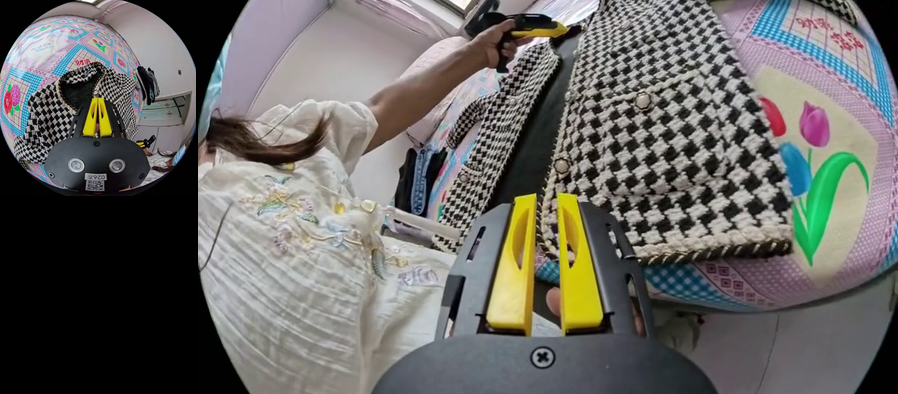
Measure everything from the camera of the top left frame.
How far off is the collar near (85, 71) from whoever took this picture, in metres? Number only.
0.203
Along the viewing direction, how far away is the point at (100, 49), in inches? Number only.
11.7
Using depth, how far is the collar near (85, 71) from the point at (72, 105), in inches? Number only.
5.3
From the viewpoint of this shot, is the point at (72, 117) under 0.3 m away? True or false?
True.
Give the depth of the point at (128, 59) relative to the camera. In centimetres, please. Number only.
55.7
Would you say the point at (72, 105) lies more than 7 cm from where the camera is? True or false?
True.
